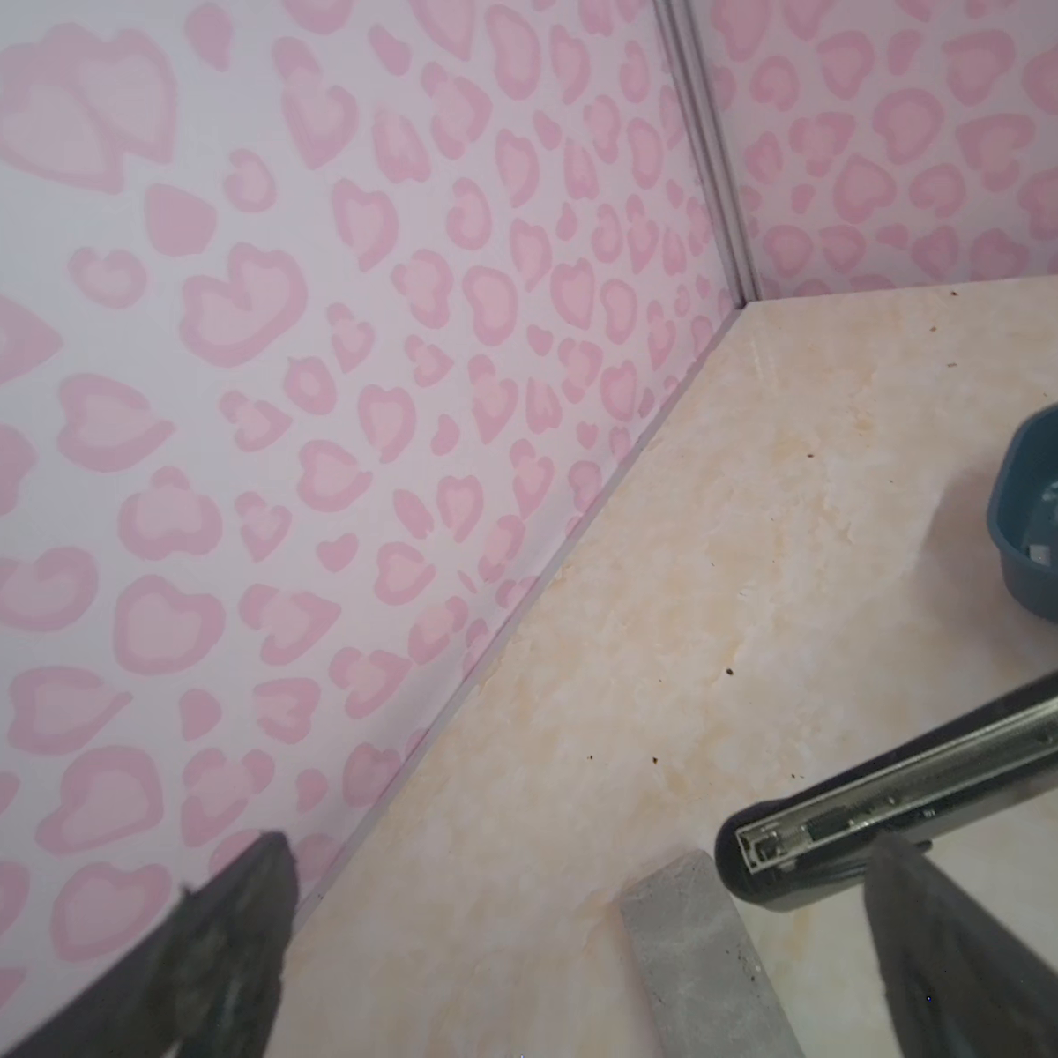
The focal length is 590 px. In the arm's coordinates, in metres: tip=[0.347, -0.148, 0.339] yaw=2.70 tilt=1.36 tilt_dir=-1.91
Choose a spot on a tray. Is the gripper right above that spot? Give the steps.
Tray: pixel (1051, 587)
Going straight down, the gripper lands: below the picture
Gap right in the picture ~ 0.205 m
Gap up in the picture ~ 0.219 m
Picture right, in the arm's axes = (cos(yaw), sin(yaw)) = (cos(2.70), sin(2.70)) = (-0.904, 0.427)
Picture up, in the arm's axes = (-sin(yaw), cos(yaw)) = (-0.427, -0.904)
Move = gap right * picture right + gap up * picture up = 0.205 * (-0.904, 0.427) + 0.219 * (-0.427, -0.904) = (-0.279, -0.110) m
Target = tip + move = (0.347, -0.148) + (-0.279, -0.110) = (0.068, -0.258) m
Length of the move = sqrt((-0.279)**2 + (-0.110)**2) = 0.300 m
Lined up (within 0.02 m)? 0.300 >= 0.02, so no
